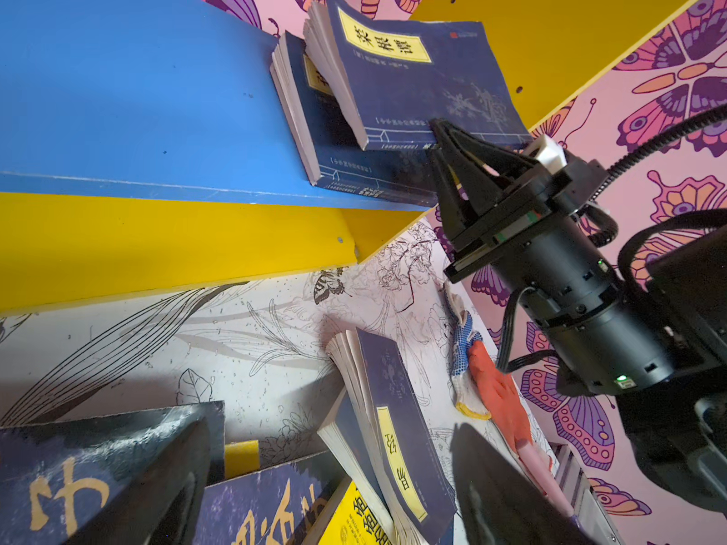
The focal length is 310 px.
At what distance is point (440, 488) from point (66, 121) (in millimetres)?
423

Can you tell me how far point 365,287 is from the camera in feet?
1.508

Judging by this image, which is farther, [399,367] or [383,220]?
[383,220]

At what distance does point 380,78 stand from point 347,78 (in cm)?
3.1

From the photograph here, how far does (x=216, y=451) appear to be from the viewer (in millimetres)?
199

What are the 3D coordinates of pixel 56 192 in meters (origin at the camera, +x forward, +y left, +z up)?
(0.127, 0.145, 0.035)

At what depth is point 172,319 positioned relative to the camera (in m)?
0.259

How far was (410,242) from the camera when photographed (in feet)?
2.010

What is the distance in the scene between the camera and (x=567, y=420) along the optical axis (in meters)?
0.641

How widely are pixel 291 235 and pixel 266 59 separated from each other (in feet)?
0.599

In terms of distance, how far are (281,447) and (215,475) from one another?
0.090m

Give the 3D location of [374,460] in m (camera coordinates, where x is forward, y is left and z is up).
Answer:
(0.283, -0.008, -0.159)

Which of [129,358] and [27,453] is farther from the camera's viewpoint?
[129,358]

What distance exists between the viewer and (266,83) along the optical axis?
0.861 feet

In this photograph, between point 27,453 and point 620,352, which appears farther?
point 620,352

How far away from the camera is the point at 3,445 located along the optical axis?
0.424 feet

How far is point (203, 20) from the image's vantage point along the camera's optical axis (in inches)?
9.58

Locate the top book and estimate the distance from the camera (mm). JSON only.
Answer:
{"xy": [420, 80], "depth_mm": 249}
